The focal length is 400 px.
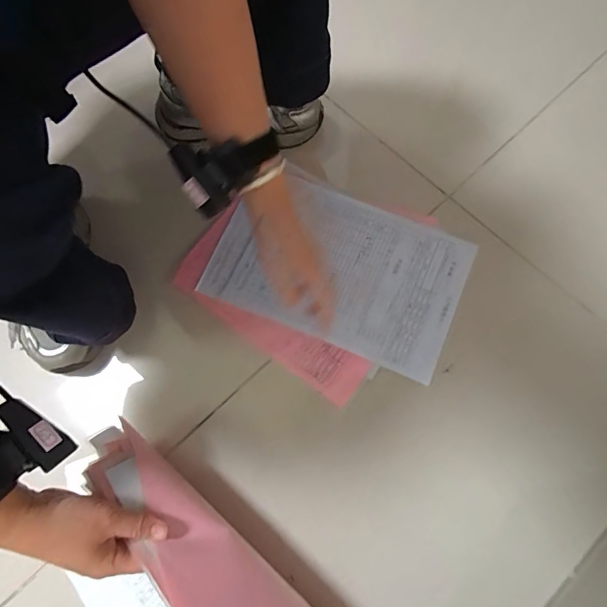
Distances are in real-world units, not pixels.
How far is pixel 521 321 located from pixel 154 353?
50.5cm

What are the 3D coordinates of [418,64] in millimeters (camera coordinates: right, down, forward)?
(535, -1109, 1832)

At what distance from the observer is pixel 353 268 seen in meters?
0.560

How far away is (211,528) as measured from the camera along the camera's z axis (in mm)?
408

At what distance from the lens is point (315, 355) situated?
1.735 ft

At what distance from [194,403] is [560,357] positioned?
488mm

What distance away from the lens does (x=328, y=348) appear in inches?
20.75

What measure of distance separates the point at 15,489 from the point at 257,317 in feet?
0.997

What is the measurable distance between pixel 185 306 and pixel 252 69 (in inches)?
12.98

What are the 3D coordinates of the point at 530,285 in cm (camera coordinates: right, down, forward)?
(31.5, -2.5, 55.4)

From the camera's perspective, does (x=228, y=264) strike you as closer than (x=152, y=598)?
No

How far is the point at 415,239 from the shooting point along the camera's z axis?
1.851 feet

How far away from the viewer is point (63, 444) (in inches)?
14.38

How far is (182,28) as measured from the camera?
296 millimetres

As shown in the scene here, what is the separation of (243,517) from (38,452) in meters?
0.235

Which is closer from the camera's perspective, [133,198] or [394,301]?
[394,301]

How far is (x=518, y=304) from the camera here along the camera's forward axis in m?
0.567

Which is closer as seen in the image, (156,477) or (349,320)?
(156,477)

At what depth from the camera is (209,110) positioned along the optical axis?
33.0 cm

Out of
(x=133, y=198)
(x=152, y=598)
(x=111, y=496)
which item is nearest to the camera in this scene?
(x=111, y=496)

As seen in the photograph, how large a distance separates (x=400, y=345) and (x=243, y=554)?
292 mm

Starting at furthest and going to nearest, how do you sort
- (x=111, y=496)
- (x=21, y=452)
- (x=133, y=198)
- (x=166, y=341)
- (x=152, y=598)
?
(x=133, y=198) > (x=166, y=341) > (x=152, y=598) > (x=111, y=496) > (x=21, y=452)

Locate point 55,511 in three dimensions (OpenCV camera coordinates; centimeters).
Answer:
(-20.1, 16.9, 33.8)
